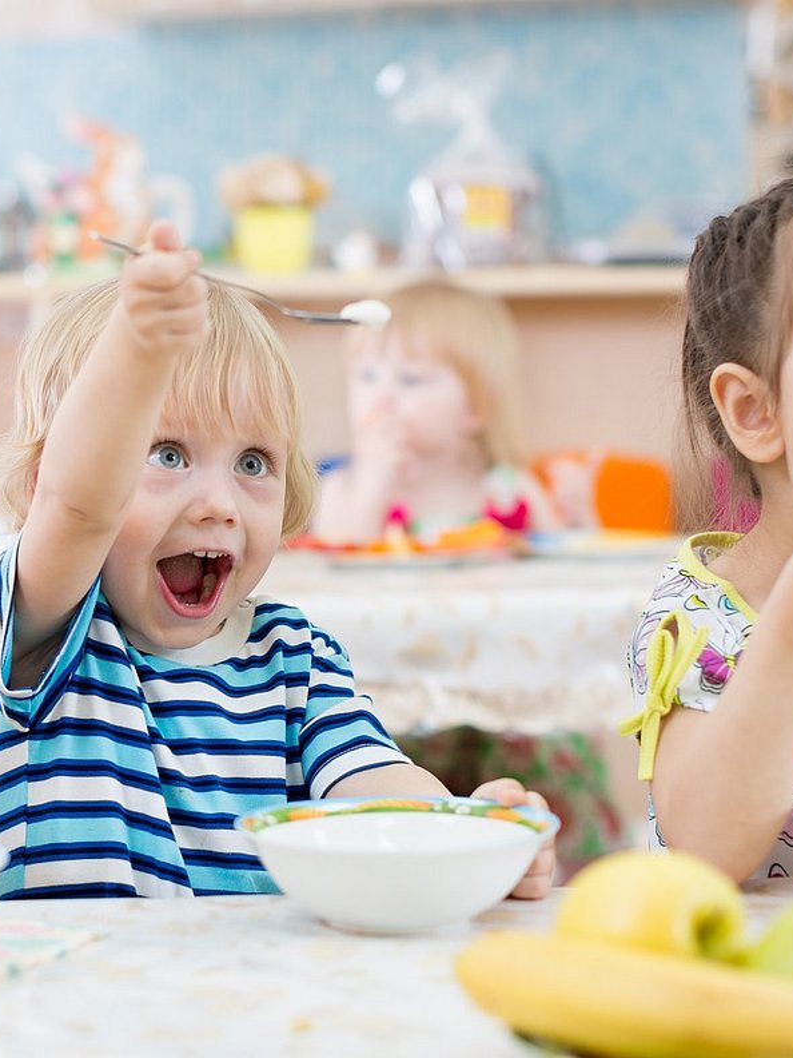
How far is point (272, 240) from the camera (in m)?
3.773
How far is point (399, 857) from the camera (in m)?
0.755
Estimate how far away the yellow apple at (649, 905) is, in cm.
60.0
